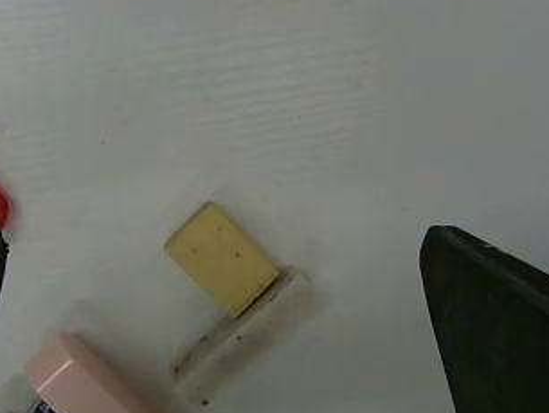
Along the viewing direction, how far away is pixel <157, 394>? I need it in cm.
24
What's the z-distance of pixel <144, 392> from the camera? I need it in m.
0.24
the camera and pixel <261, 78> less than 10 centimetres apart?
no
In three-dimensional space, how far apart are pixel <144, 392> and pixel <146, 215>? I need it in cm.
6
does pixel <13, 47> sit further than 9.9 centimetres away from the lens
yes
